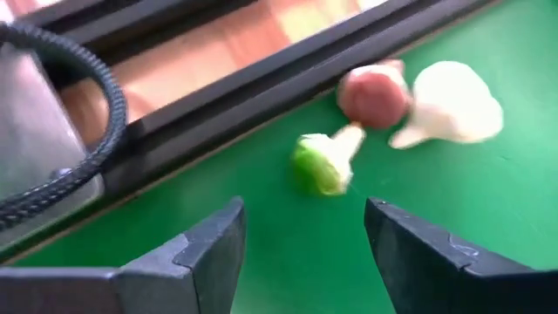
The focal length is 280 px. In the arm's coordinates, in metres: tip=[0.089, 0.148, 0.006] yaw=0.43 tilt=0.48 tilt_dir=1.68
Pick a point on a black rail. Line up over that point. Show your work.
Black rail: at (261, 87)
Spot straight below the gripper: (295, 205)
Error right in the image ≈ -0.018 m
Error up in the image ≈ 0.050 m
Image right, in the arm's axes = (cos(yaw), sin(yaw)) = (cos(0.43), sin(0.43)) = (0.909, 0.417)
Image up, in the arm's axes = (-sin(yaw), cos(yaw)) = (-0.417, 0.909)
Move = error right * image right + error up * image up = -0.018 * (0.909, 0.417) + 0.050 * (-0.417, 0.909) = (-0.037, 0.038) m
New position = tip + move = (0.089, 0.148) + (-0.037, 0.038) = (0.052, 0.186) m
Length of the move = sqrt((-0.037)^2 + 0.038^2) = 0.053 m
Lined up before the move (within 0.02 m)? 0.053 >= 0.02, so no
